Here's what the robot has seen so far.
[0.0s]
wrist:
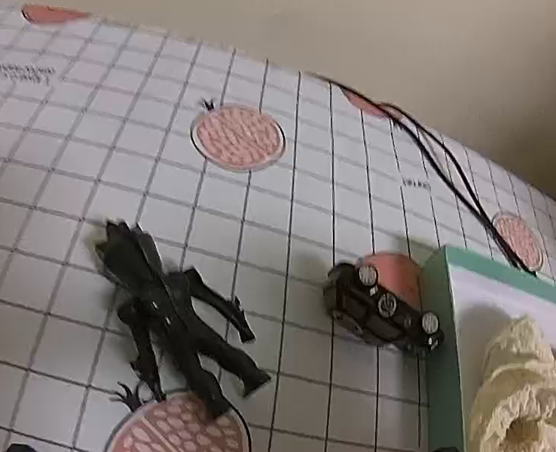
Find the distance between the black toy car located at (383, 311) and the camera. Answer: Around 235 mm
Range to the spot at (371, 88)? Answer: Around 483 mm
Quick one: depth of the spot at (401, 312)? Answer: Around 237 mm
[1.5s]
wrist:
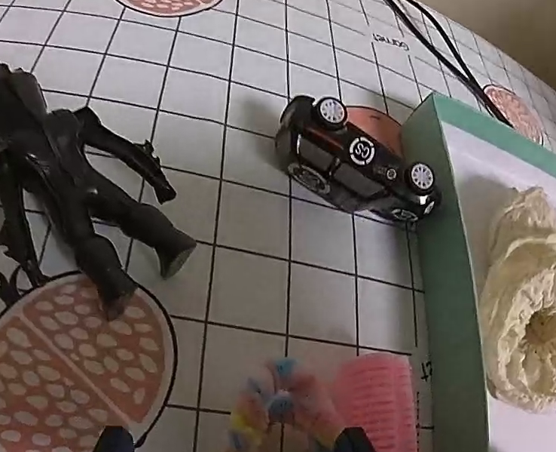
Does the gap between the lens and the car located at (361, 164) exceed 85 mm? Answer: Yes
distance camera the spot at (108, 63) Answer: Around 191 mm
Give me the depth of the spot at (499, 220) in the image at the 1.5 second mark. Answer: Around 208 mm
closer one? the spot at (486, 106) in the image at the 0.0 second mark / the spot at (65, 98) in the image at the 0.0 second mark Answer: The spot at (65, 98) in the image at the 0.0 second mark
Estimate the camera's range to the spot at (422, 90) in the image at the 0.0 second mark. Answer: Around 476 mm
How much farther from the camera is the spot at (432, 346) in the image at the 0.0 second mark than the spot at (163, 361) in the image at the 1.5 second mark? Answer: 98 mm
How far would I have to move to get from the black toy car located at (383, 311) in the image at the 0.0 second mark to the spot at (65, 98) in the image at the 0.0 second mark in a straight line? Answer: Around 244 mm
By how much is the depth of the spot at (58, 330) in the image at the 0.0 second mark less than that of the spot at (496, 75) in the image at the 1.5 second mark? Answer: 153 mm
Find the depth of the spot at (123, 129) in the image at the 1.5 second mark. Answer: Around 177 mm
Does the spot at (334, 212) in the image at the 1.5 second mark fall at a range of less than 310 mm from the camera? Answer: Yes
